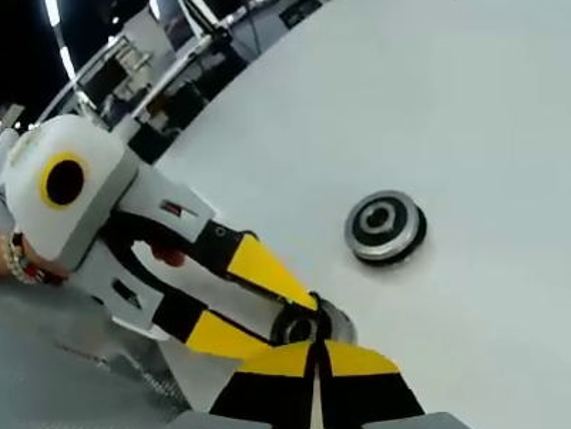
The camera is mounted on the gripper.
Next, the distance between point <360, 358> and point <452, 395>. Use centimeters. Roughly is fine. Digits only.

5

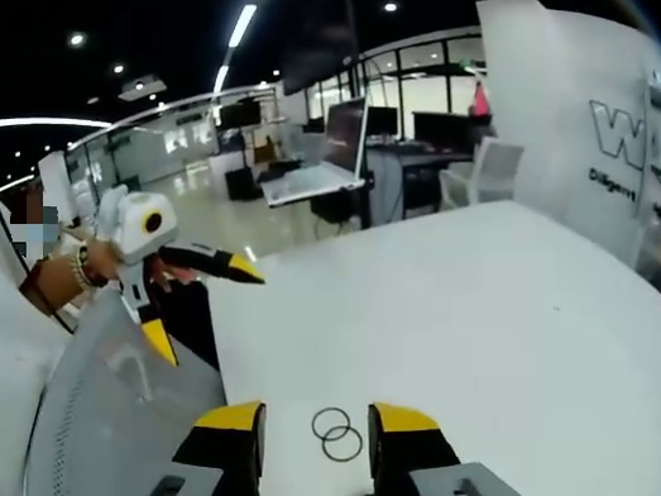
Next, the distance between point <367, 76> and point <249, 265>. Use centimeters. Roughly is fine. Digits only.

501

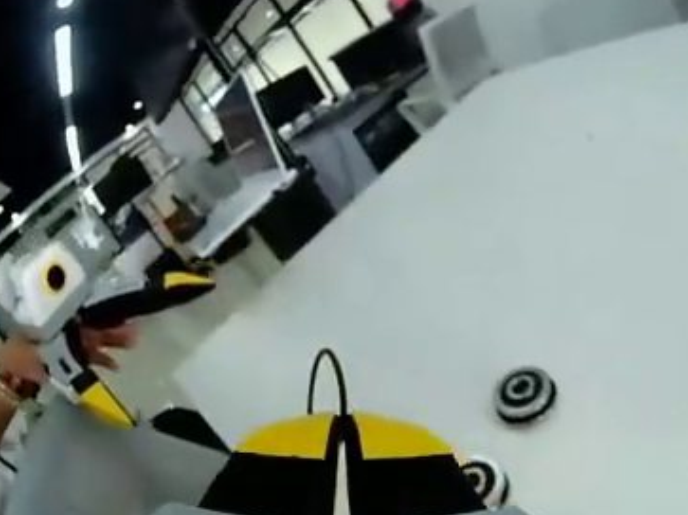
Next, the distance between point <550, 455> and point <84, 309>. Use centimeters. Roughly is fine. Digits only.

38

